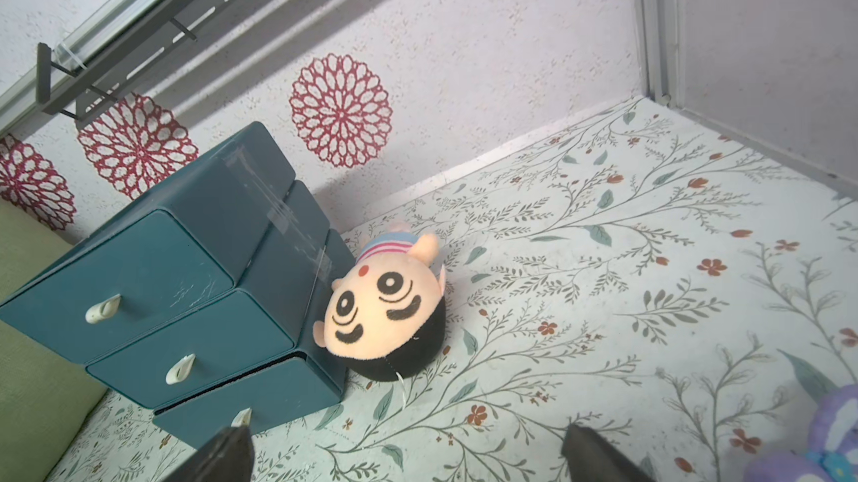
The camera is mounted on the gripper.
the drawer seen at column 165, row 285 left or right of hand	left
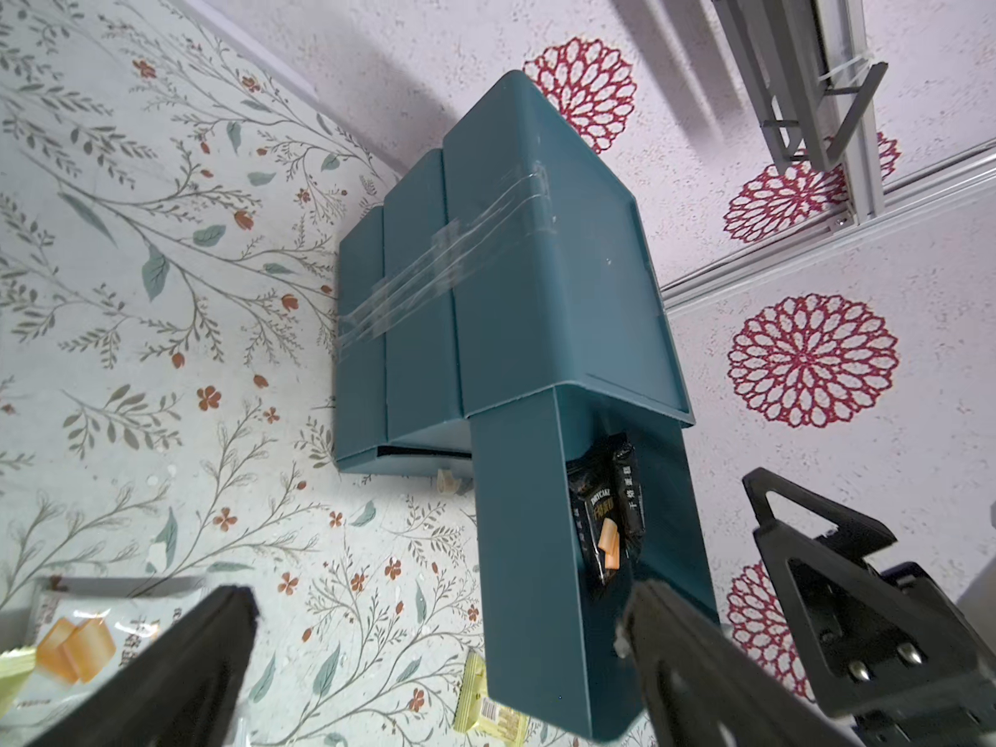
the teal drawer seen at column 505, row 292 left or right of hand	right
